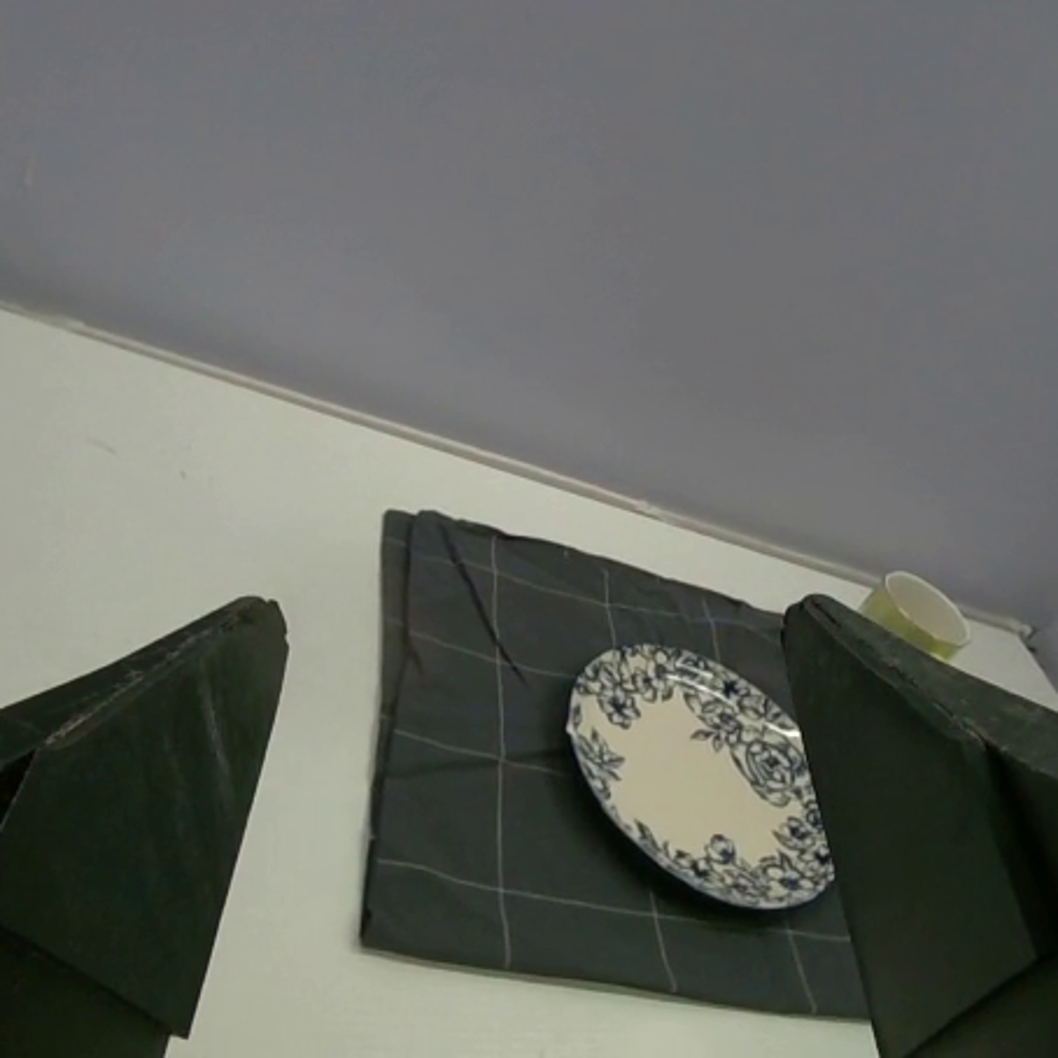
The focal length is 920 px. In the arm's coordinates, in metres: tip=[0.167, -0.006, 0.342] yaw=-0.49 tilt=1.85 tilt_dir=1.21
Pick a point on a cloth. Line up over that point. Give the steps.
Cloth: at (483, 805)
Going straight down, the gripper lands: below the image
Error right in the image ~ 0.103 m
Error up in the image ~ 0.236 m
Image right, in the arm's axes = (cos(yaw), sin(yaw)) = (cos(-0.49), sin(-0.49)) = (0.882, -0.471)
Image up, in the arm's axes = (-sin(yaw), cos(yaw)) = (0.471, 0.882)
Move = error right * image right + error up * image up = 0.103 * (0.882, -0.471) + 0.236 * (0.471, 0.882) = (0.202, 0.160) m
New position = tip + move = (0.167, -0.006) + (0.202, 0.160) = (0.369, 0.154) m
Distance to move = sqrt(0.202**2 + 0.160**2) = 0.258 m
Lined up to begin with (within 0.02 m)? 0.258 >= 0.02, so no
